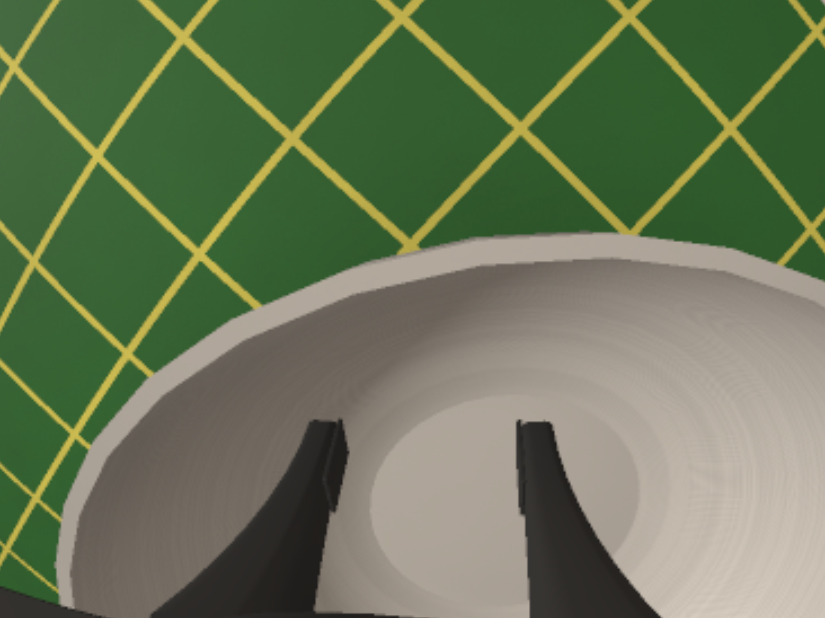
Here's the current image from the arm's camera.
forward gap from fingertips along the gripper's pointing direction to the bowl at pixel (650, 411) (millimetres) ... 37
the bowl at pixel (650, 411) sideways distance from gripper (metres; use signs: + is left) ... -0.052
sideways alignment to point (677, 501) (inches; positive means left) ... -2.5
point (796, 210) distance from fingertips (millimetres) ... 110
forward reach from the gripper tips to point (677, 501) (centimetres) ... 3.0
